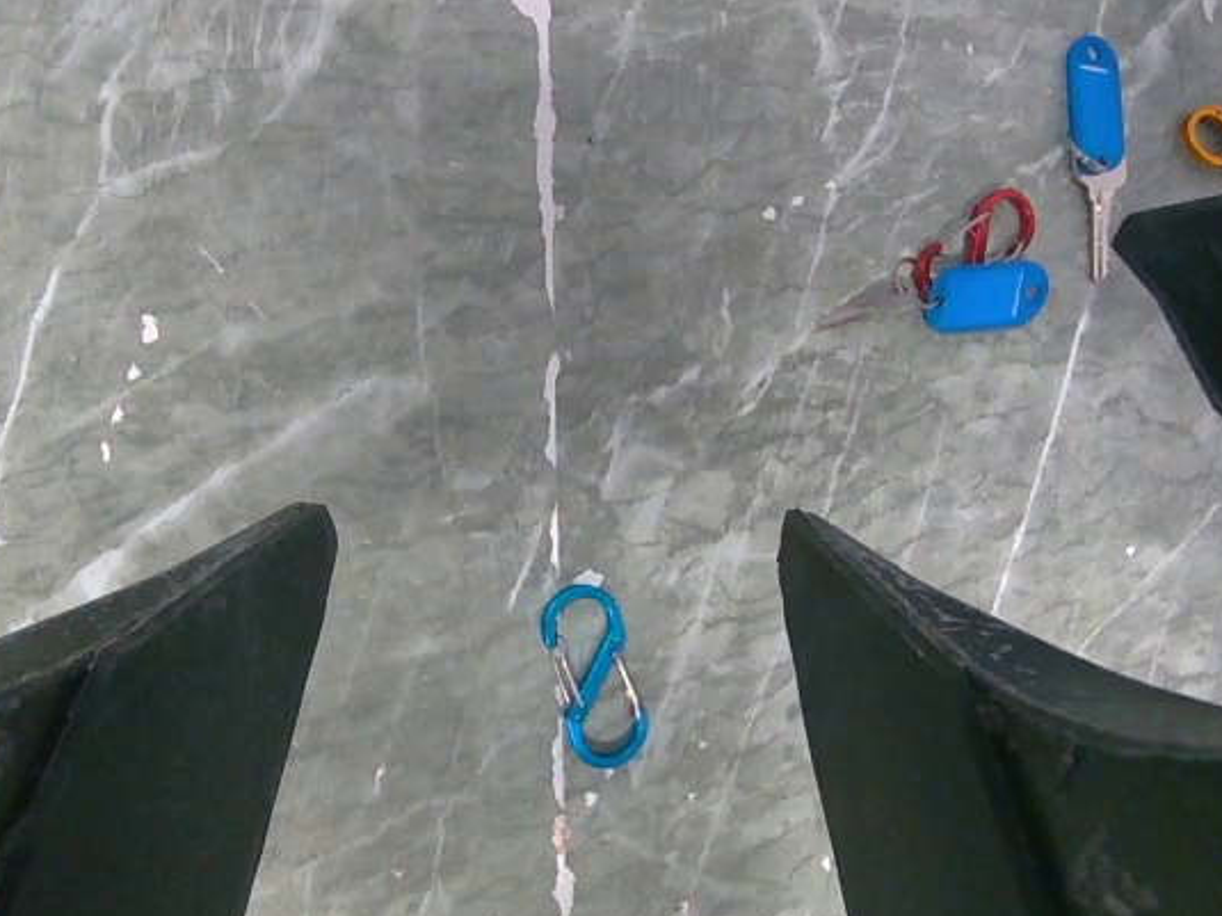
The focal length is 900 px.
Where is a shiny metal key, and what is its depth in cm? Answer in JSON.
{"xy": [1102, 186], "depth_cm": 31.1}
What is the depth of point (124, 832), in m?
0.085
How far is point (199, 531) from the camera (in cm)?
21.7
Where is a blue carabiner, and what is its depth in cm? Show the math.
Pixel: (579, 695)
Edge pixels: (570, 585), (620, 763)
Size in the image = sqrt((620 - 570)**2 + (763 - 585)**2) = 185 px
Physical size ~ 5.2 cm
Depth = focal length * physical size / size in the image = 900 * 5.2 / 185 = 25.3 cm
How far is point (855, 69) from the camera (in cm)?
28.0
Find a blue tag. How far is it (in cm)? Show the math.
Pixel: (974, 295)
Edge pixels: (984, 265), (989, 329)
Size in the image = sqrt((989 - 984)**2 + (329 - 265)**2) = 64 px
Physical size ~ 2.0 cm
Depth = focal length * physical size / size in the image = 900 * 2.0 / 64 = 28.1 cm
